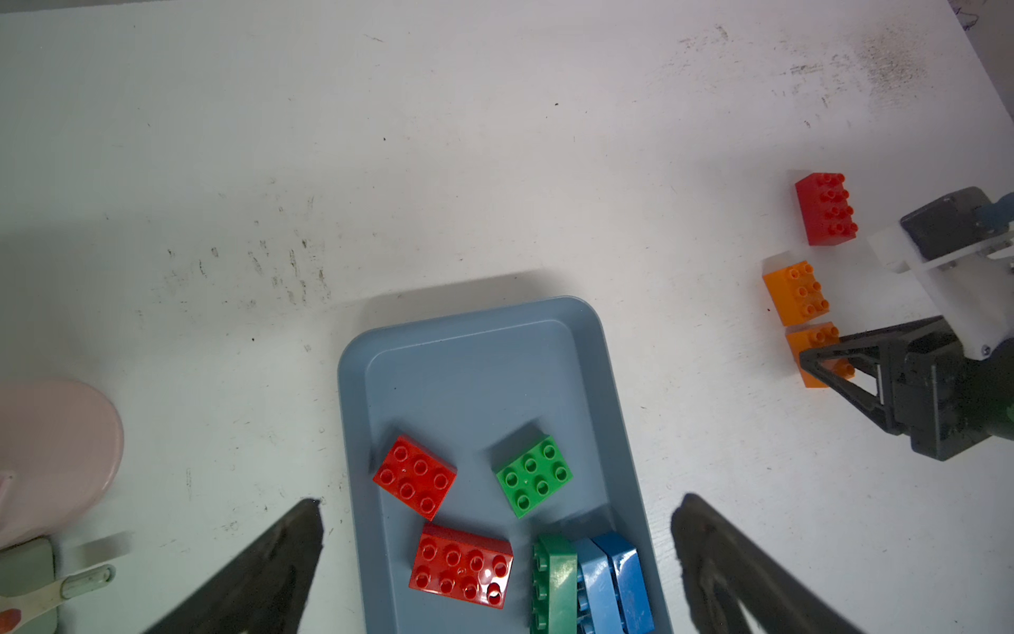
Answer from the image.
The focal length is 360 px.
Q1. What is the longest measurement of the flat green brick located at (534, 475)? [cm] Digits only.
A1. 4.7

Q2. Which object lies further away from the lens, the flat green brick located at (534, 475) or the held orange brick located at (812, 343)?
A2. held orange brick

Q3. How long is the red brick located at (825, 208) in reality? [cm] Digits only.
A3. 6.7

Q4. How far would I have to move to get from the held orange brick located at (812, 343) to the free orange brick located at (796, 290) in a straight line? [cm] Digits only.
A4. 4.6

